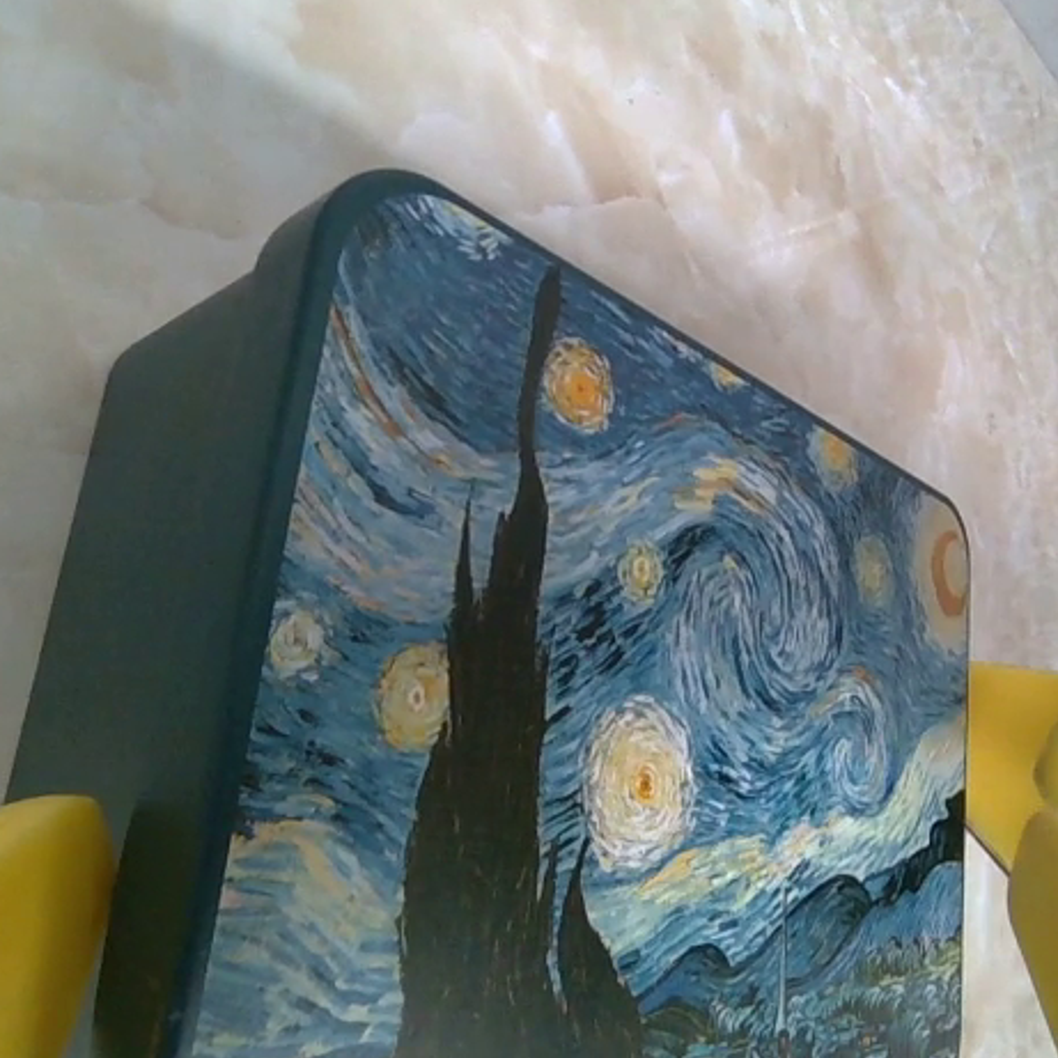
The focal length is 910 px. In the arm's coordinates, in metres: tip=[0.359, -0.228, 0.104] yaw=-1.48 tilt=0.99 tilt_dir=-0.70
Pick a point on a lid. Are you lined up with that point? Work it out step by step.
Lid: pixel (595, 724)
Spot straight below the gripper: (474, 835)
Error right in the image ≈ 0.020 m
Error up in the image ≈ 0.012 m
Image right, in the arm's axes = (cos(yaw), sin(yaw)) = (cos(-1.48), sin(-1.48)) = (0.091, -0.996)
Image up, in the arm's axes = (-sin(yaw), cos(yaw)) = (0.996, 0.091)
Move = error right × image right + error up × image up = 0.020 × (0.091, -0.996) + 0.012 × (0.996, 0.091) = (0.014, -0.019) m
Goal = tip + move = (0.359, -0.228) + (0.014, -0.019) = (0.373, -0.247) m
Distance to move = √(0.014² + (-0.019)²) = 0.024 m
Lined up (within 0.02 m)? 0.024 ≥ 0.02, so no
